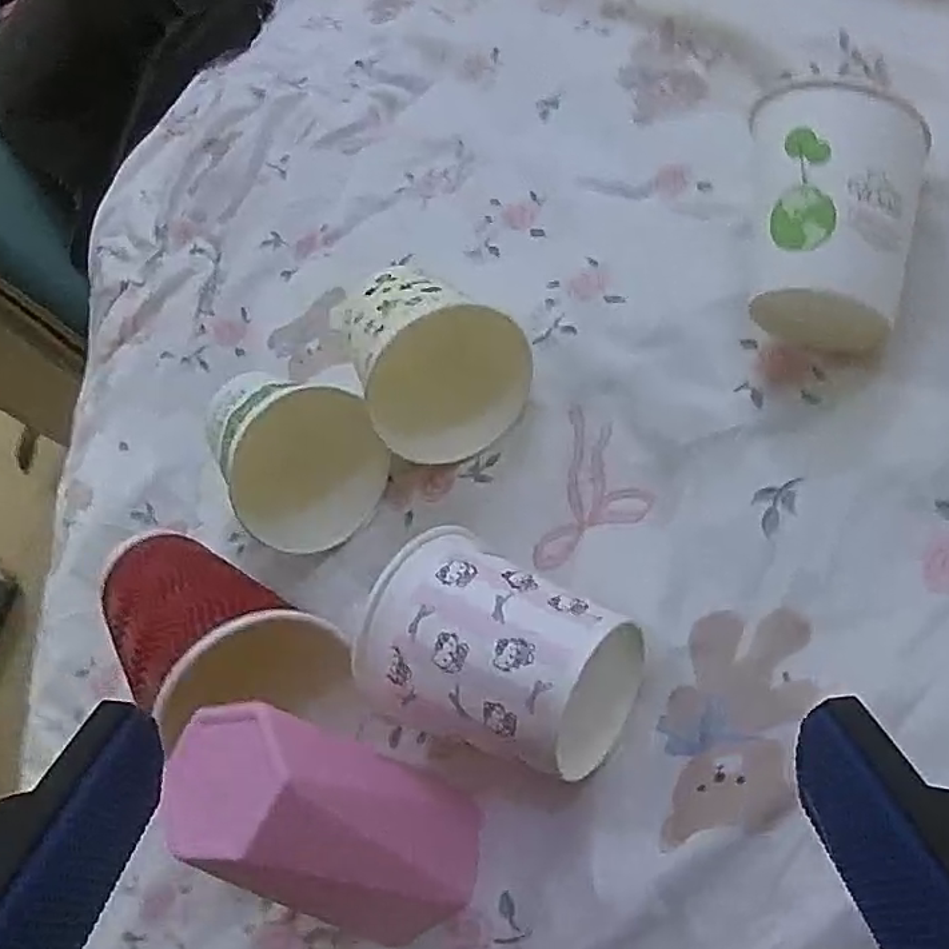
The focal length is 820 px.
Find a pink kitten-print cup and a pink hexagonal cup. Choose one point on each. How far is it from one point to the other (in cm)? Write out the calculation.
Pink kitten-print cup: at (470, 649), depth ≈ 23.5 cm
Pink hexagonal cup: at (278, 805), depth ≈ 20.0 cm
Offset in the image plane ≈ 6.2 cm
Depth offset = 23.5 - 20.0 = 3.5 cm
Distance = √(offset in the image plane² + depth offset²) = √(6.2² + 3.5²) = 7.1 cm
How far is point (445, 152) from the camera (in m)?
0.470
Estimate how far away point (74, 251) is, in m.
0.657
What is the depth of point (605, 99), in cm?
41.4
